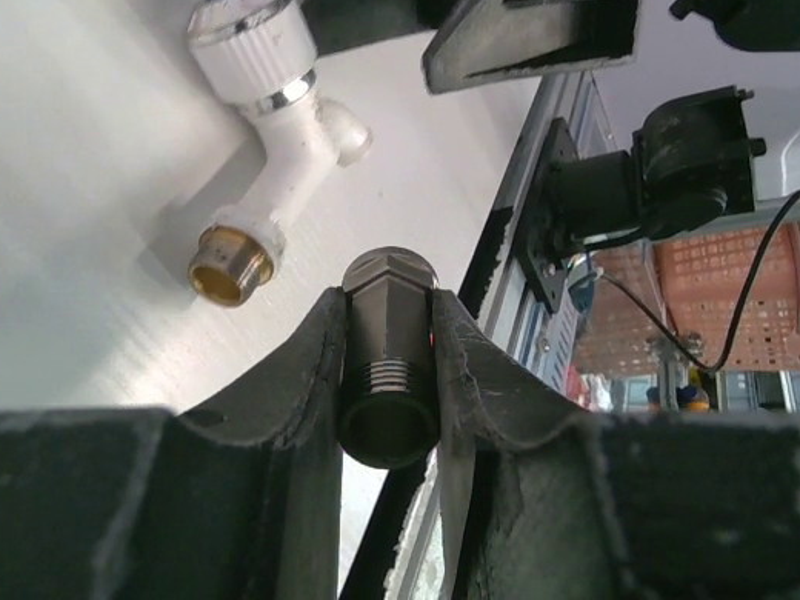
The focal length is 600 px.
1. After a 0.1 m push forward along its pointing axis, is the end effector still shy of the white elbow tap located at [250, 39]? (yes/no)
no
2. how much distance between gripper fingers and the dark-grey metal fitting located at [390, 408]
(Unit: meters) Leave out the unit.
0.039
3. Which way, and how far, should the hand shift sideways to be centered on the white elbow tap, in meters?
left 0.044
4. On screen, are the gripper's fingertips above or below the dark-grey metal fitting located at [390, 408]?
above
